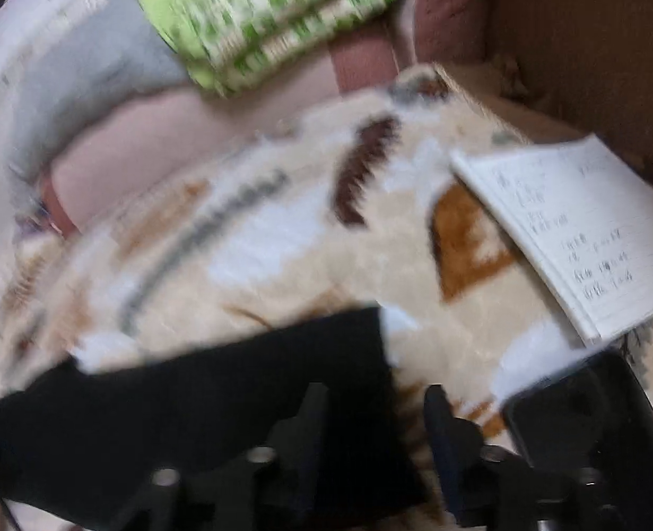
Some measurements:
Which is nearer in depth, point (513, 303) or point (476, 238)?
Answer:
point (513, 303)
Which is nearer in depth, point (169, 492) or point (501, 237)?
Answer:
point (169, 492)
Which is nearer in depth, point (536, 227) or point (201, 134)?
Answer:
point (536, 227)
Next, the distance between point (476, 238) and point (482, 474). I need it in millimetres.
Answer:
167
